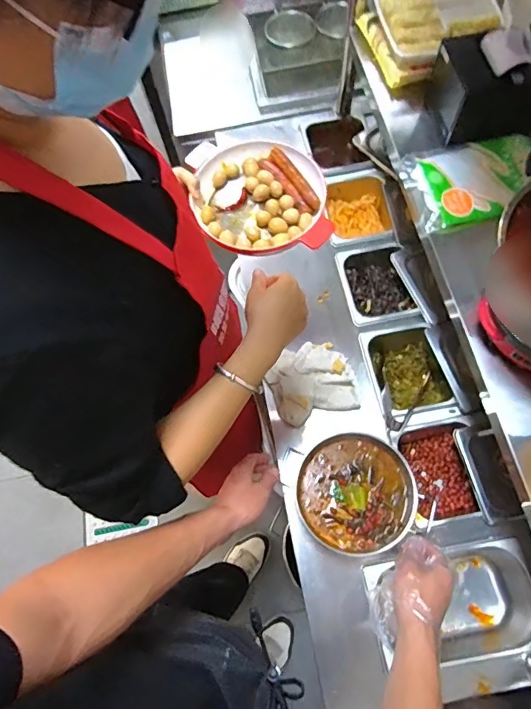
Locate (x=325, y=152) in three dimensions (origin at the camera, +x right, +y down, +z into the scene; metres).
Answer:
(0.146, -0.497, 1.112)

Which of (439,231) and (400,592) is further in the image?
(439,231)

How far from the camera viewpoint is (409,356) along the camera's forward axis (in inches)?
36.27

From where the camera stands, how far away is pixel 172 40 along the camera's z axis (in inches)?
50.60

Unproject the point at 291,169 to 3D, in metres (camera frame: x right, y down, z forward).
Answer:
(0.041, -0.292, 0.713)

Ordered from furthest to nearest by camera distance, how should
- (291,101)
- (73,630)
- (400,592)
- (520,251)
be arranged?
(291,101)
(520,251)
(400,592)
(73,630)

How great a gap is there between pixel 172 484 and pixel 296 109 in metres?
0.980

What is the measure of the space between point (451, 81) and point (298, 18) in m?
0.691

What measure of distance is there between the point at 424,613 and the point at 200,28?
4.958ft

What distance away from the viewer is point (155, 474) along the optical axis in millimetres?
458

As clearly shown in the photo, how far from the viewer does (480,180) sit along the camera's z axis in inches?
28.98

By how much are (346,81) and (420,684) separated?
110.9 centimetres

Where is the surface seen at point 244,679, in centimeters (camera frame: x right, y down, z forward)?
(-2.5, 38.0, 52.3)

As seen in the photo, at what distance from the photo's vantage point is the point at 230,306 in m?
0.620

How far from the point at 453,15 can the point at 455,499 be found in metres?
0.876

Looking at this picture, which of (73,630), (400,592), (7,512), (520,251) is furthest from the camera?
(7,512)

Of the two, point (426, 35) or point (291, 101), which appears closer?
point (426, 35)

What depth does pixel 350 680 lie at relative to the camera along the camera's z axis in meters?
0.671

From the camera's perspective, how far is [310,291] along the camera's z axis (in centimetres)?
90.6

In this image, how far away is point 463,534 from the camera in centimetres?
73.3

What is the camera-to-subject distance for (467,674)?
65.4 cm

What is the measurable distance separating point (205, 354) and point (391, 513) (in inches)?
15.33

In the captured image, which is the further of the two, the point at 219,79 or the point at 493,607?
the point at 219,79
